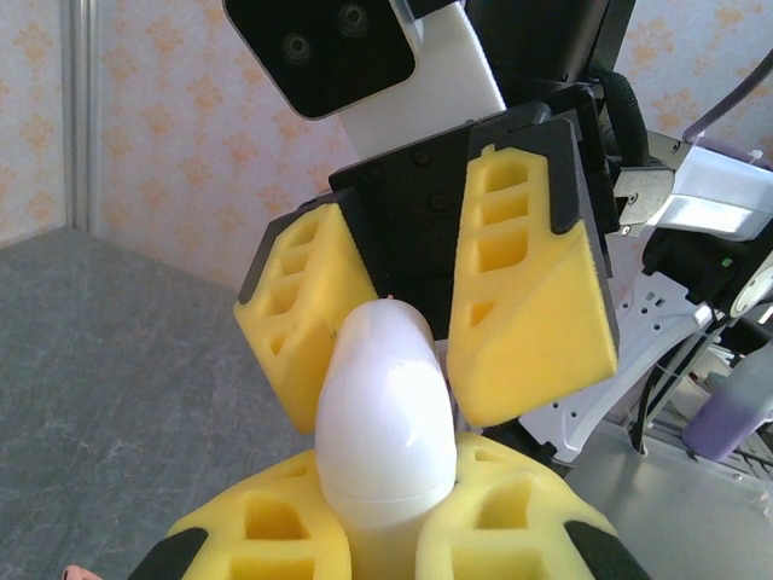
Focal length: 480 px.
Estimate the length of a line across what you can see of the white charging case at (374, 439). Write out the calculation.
Actual size ≈ 2.1 cm
Opposite edges: (315, 439), (454, 439)
Apparent size = 454 − 315 = 139 px
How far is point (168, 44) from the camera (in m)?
0.70
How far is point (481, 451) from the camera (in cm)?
8.2
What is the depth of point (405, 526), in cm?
6.4
